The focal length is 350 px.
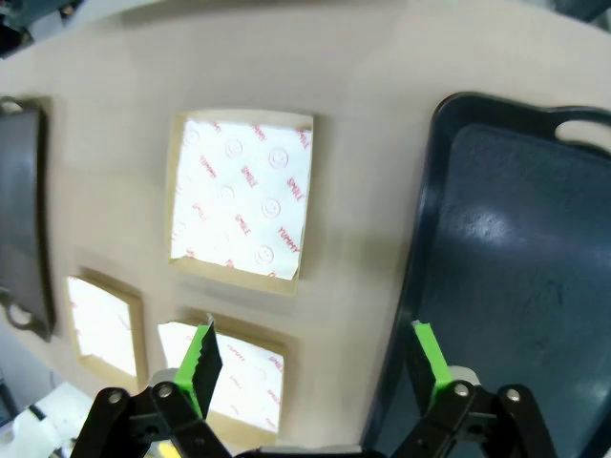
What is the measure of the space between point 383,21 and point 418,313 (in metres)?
0.24

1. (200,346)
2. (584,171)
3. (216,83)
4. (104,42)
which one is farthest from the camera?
(104,42)

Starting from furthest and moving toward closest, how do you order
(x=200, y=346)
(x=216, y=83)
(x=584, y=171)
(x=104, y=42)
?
(x=104, y=42)
(x=216, y=83)
(x=584, y=171)
(x=200, y=346)

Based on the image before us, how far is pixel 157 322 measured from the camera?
0.36 m

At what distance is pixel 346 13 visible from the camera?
243 mm

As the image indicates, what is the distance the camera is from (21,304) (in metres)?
0.48

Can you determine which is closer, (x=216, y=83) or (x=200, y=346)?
(x=200, y=346)

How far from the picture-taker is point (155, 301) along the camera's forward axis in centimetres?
35.9

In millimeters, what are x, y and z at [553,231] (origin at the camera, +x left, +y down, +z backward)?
(-193, -4, -228)

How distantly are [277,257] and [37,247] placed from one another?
15.03 inches

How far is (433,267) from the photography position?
0.861 feet

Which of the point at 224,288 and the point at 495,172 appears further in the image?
the point at 224,288

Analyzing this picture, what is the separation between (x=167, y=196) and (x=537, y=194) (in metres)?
0.32

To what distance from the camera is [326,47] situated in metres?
0.26

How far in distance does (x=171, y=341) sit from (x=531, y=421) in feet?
1.08

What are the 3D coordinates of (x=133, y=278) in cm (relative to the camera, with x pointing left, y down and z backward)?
(20.4, 4.8, -36.3)

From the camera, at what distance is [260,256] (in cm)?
30.6

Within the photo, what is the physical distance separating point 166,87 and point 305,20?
0.497 ft

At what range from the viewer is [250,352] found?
0.33 m

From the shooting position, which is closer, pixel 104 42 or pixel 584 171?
pixel 584 171

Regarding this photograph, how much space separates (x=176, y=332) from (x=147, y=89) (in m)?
0.25

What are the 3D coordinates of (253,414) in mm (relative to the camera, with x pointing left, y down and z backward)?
(62, 197, -346)

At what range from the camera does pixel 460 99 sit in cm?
21.4
